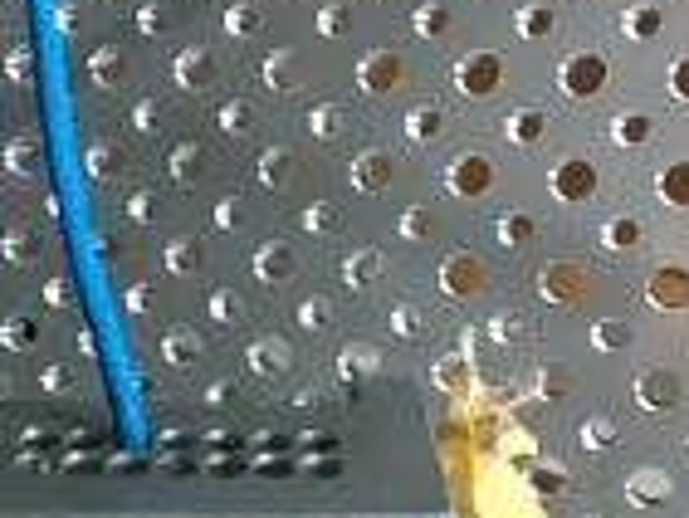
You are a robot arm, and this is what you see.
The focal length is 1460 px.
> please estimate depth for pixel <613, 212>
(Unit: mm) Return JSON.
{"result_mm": 296}
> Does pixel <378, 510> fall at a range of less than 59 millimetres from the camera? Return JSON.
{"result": false}
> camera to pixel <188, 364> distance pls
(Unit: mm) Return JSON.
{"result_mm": 320}
